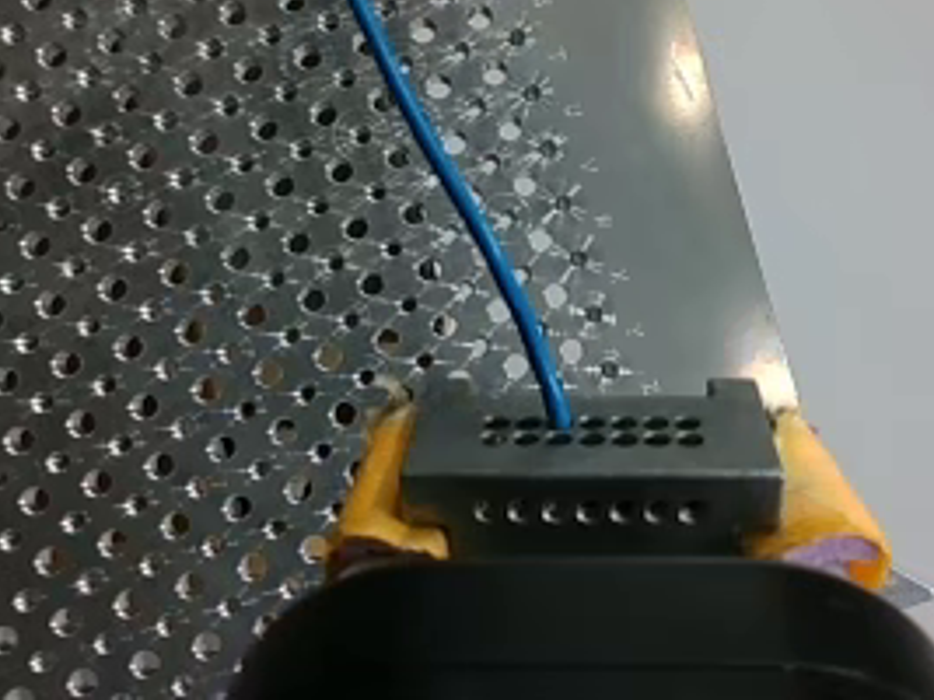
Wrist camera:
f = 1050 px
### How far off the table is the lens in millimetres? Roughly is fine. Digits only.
369

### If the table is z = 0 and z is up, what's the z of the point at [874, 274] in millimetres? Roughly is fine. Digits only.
0

